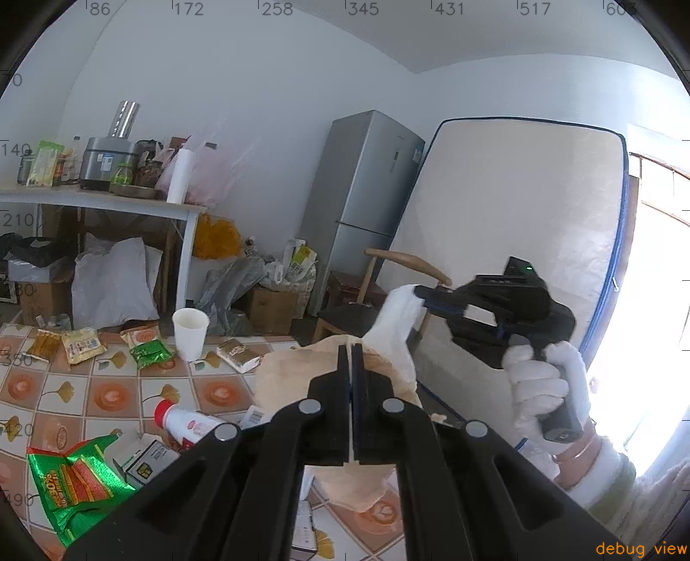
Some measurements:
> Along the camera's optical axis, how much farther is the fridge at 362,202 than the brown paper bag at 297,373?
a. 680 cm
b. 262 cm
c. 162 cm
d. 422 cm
c. 162 cm
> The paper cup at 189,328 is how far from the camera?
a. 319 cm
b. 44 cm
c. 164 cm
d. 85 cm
b. 44 cm
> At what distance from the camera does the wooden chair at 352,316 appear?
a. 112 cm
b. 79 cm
a. 112 cm
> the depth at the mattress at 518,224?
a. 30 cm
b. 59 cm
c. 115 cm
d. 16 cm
c. 115 cm
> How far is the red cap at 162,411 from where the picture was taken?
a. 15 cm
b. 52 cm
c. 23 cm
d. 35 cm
c. 23 cm
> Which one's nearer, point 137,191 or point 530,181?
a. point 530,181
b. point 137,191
b. point 137,191
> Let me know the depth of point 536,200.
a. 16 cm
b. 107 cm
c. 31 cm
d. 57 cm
b. 107 cm
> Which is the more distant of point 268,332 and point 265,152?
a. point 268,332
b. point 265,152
b. point 265,152
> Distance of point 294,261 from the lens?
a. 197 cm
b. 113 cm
a. 197 cm
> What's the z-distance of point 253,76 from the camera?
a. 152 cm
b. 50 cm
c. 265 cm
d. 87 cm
a. 152 cm
